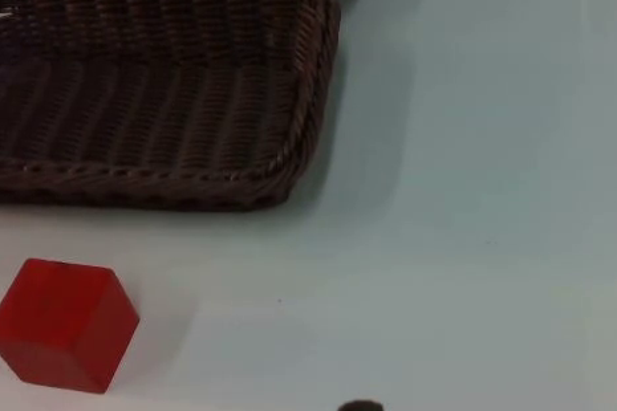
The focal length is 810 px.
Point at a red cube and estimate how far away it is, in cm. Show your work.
Location: (65, 324)
Edges: (58, 388), (75, 264)
Apparent size = √((75 − 58)² + (388 − 264)²) = 125 px
Physical size ≈ 6.6 cm
Depth = focal length × physical size ÷ apparent size = 810 × 6.6 ÷ 125 = 42.8 cm
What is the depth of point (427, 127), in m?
0.555
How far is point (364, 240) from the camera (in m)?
0.494
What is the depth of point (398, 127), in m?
0.556
